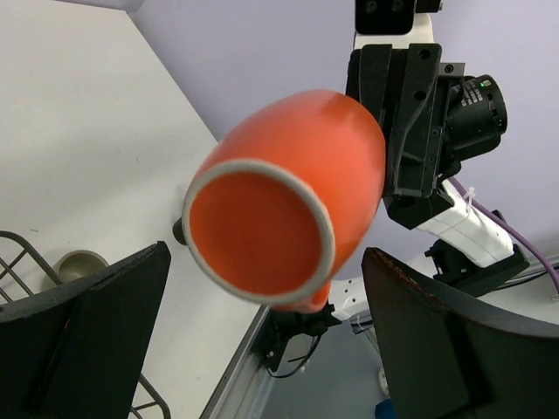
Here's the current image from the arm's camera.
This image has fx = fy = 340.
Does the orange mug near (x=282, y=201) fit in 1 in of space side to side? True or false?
False.

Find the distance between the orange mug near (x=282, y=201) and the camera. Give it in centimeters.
10.9 cm.

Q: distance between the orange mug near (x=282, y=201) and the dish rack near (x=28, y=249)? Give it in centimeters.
31.0 cm.

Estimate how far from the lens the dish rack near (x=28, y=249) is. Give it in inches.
12.3 in.

